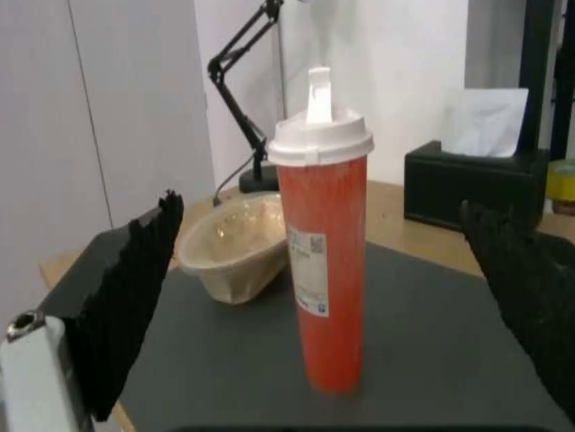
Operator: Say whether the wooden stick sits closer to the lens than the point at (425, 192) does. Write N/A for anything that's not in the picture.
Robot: N/A
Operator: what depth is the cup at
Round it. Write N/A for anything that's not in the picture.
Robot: 27 cm.
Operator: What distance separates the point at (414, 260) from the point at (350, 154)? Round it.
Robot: 31 cm.
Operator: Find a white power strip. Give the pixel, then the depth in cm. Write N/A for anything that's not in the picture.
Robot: N/A
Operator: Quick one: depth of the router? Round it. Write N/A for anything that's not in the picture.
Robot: N/A
